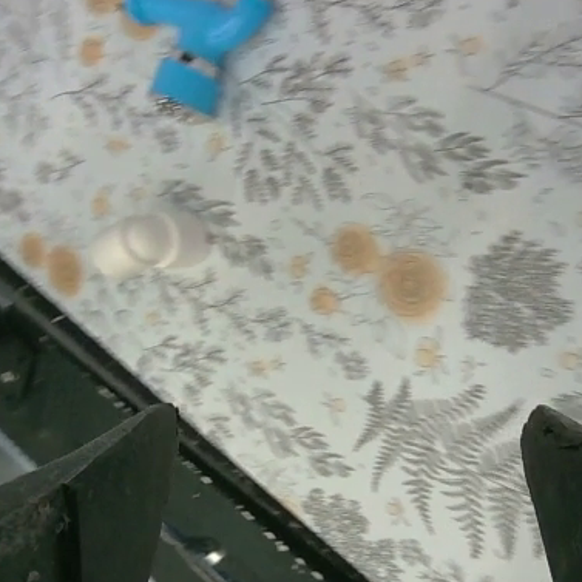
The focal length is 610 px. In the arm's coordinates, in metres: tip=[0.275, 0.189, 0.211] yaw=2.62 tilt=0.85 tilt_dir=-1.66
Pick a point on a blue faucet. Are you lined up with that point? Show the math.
Blue faucet: pixel (198, 39)
Where the gripper would land if lowered straight down: (507, 335)
Error right in the picture ≈ -0.179 m
Error up in the picture ≈ 0.171 m
Picture right, in the arm's axes = (cos(yaw), sin(yaw)) = (cos(2.62), sin(2.62)) = (-0.867, 0.498)
Picture up, in the arm's axes = (-sin(yaw), cos(yaw)) = (-0.498, -0.867)
Move = error right × picture right + error up × picture up = -0.179 × (-0.867, 0.498) + 0.171 × (-0.498, -0.867) = (0.070, -0.237) m
Goal = tip + move = (0.275, 0.189) + (0.070, -0.237) = (0.345, -0.048) m
Length of the move = √(0.070² + (-0.237)²) = 0.247 m
Lined up (within 0.02 m)? 0.247 ≥ 0.02, so no
